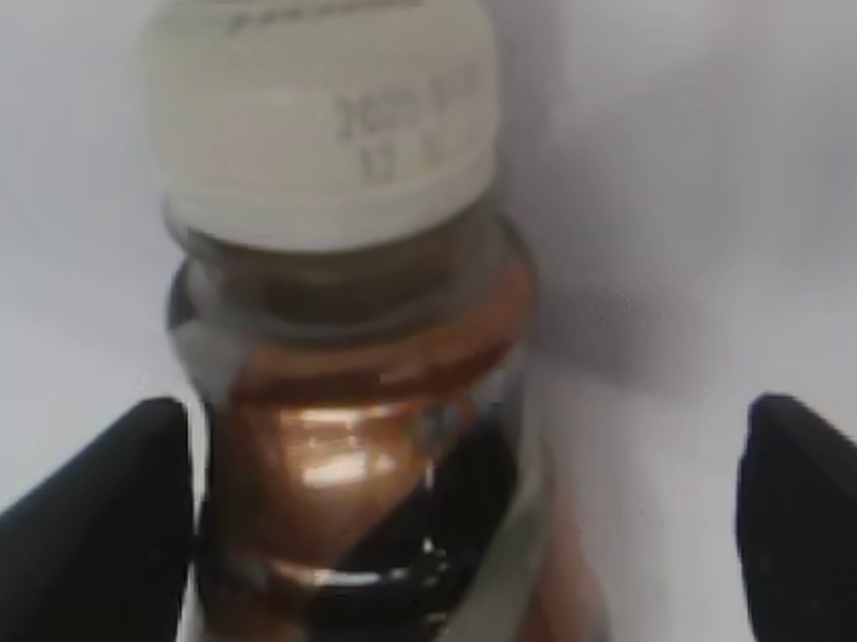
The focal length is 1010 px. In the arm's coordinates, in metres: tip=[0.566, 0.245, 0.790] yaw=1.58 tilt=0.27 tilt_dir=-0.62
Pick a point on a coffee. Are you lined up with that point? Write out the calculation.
Coffee: pixel (354, 426)
Spot straight below the gripper: (467, 472)
Error right in the picture ~ -0.009 m
Error up in the picture ~ 0.022 m
Picture right, in the arm's axes = (cos(yaw), sin(yaw)) = (cos(1.58), sin(1.58)) = (-0.009, 1.000)
Picture up, in the arm's axes = (-sin(yaw), cos(yaw)) = (-1.000, -0.009)
Move = error right * picture right + error up * picture up = -0.009 * (-0.009, 1.000) + 0.022 * (-1.000, -0.009) = (-0.022, -0.009) m
Goal = tip + move = (0.566, 0.245) + (-0.022, -0.009) = (0.544, 0.236) m
Length of the move = sqrt((-0.022)**2 + (-0.009)**2) = 0.024 m
Lined up (within 0.02 m)? 0.024 >= 0.02, so no
